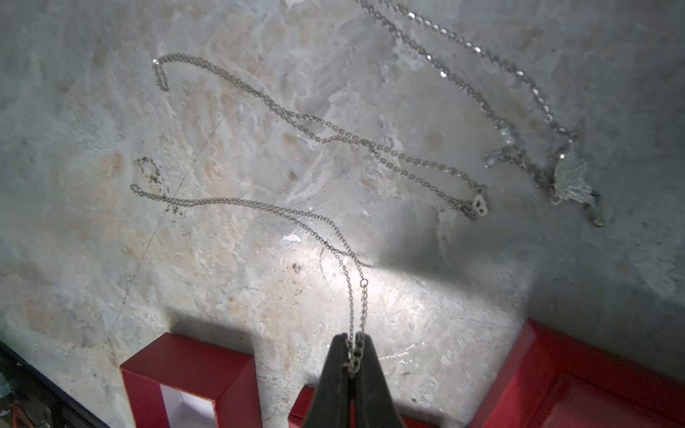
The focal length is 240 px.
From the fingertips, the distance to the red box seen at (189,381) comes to 0.11 m.
